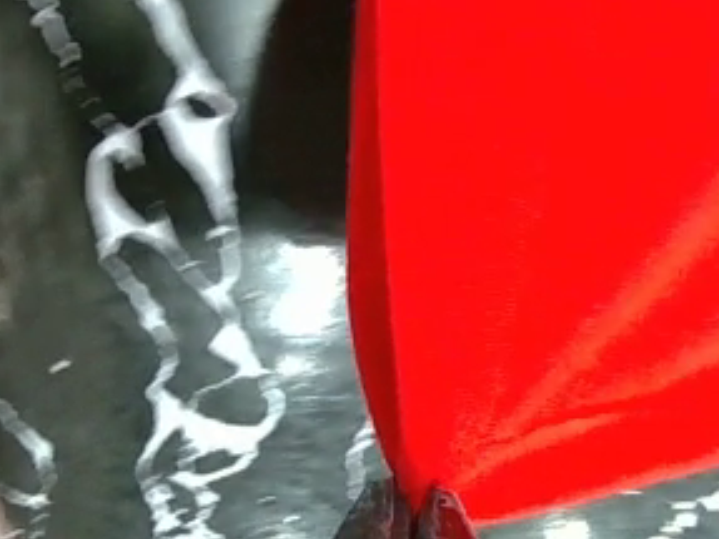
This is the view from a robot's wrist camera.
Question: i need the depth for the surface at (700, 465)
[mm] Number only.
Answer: 239

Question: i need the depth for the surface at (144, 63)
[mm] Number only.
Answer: 174

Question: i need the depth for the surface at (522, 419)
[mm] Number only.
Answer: 216

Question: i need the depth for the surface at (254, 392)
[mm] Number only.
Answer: 205

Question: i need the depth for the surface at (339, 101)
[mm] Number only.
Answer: 184

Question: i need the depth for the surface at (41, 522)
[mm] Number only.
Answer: 207

